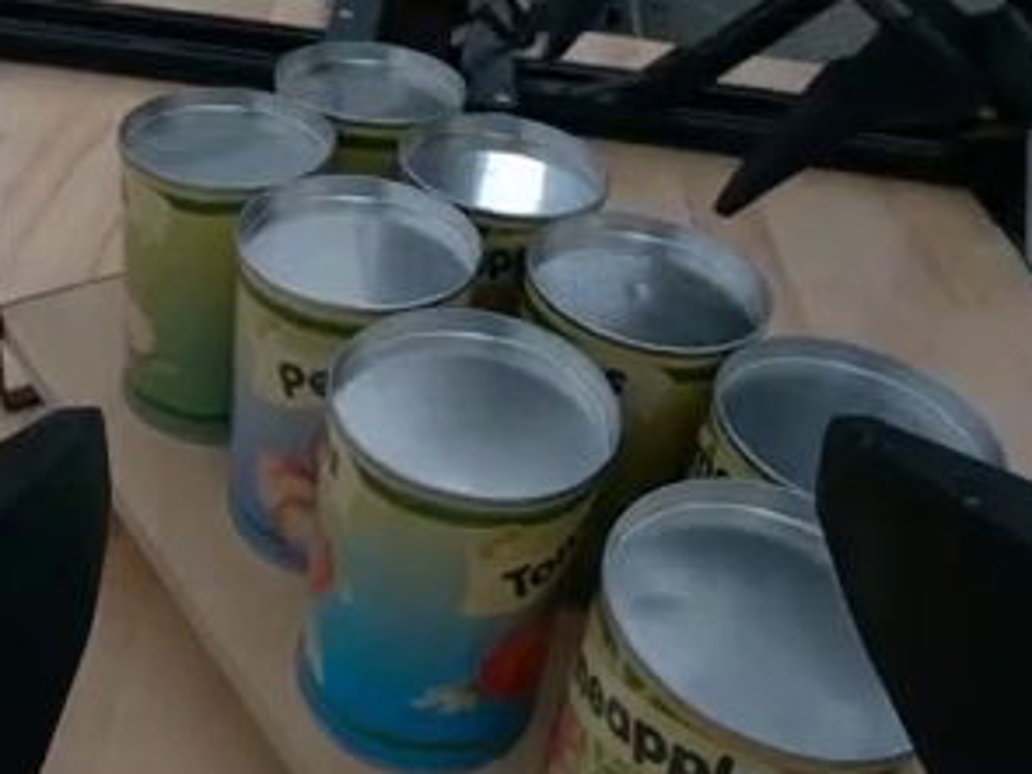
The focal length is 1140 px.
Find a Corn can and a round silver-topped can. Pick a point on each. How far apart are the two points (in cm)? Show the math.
Corn can: pixel (516, 169), depth ≈ 35.8 cm
Round silver-topped can: pixel (215, 145), depth ≈ 34.9 cm
Difference in the image plane ≈ 9.4 cm
Depth difference = 35.8 − 34.9 = 0.9 cm
Straight-line distance = √(difference in the image plane² + depth difference²) = √(9.4² + 0.9²) = 9.4 cm
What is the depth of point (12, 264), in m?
0.529
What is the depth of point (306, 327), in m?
0.294
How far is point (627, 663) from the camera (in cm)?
21.3
